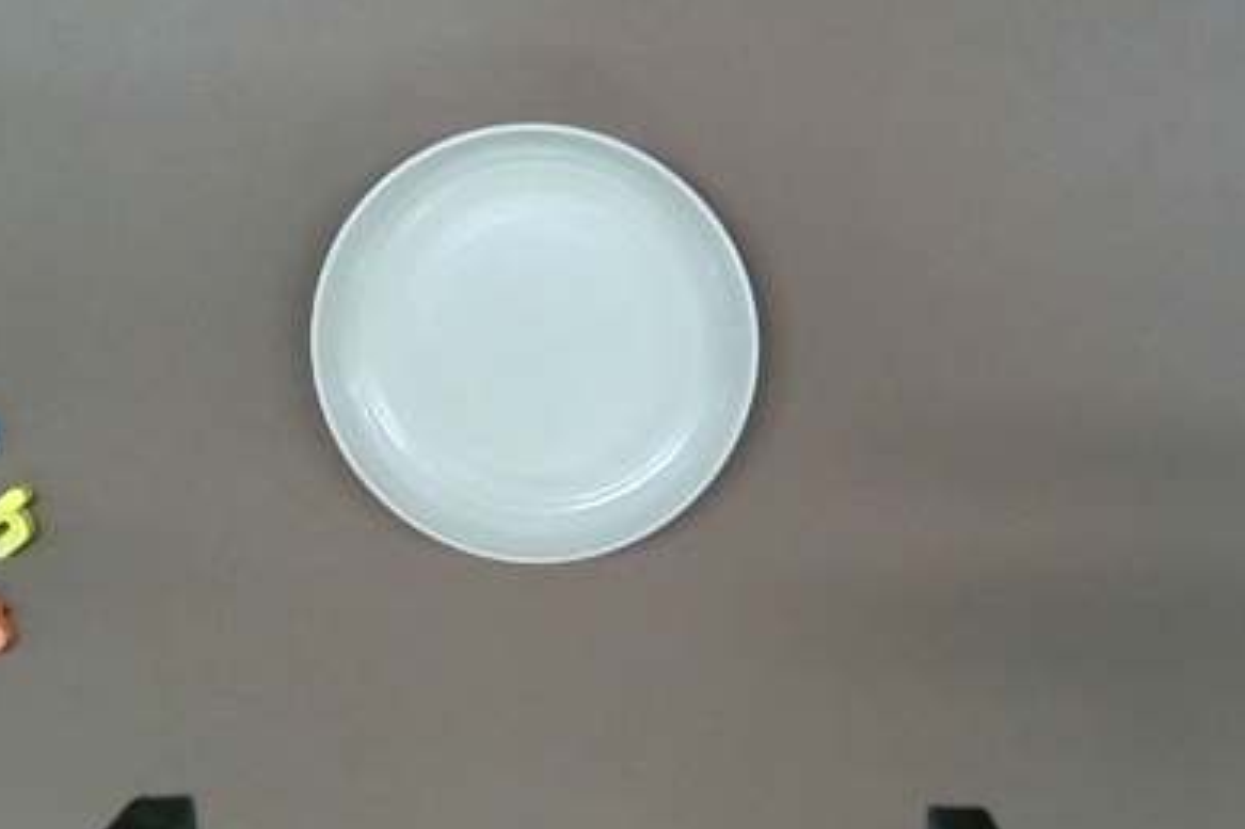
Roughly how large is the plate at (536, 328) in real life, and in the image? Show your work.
Physical size ≈ 19.9 cm
Edges: (312, 342), (756, 342)
Size in pixels = 756 − 312 = 444 px
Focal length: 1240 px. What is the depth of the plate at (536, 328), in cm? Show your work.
Distance = focal length × physical size / size in pixels = 1240 × 19.9 / 444 = 55.6 cm
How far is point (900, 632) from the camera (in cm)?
60.0
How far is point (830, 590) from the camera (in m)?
0.597
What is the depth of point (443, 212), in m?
0.555
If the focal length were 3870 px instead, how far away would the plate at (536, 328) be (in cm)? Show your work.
Distance = focal length × physical size / size in pixels = 3870 × 19.9 / 444 = 173.5 cm
